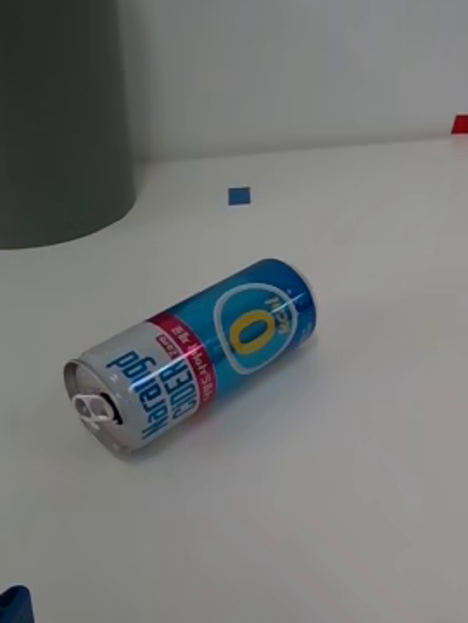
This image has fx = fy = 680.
direct distance the surface at [14, 544]–the can @ [197, 351] ... 5 in.
depth reading for the can @ [197, 351] ... 13 in.
the surface at [325, 439] depth (from camera) ... 13 in.
3D distance between the surface at [254, 154] and the surface at [175, 176] ... 3 in.
farthest of the surface at [213, 99] and the surface at [403, 470] ... The surface at [213, 99].
the surface at [14, 544] camera range ... 11 in.
the surface at [254, 154] z-depth ... 27 in.
the surface at [28, 23] camera distance ... 18 in.
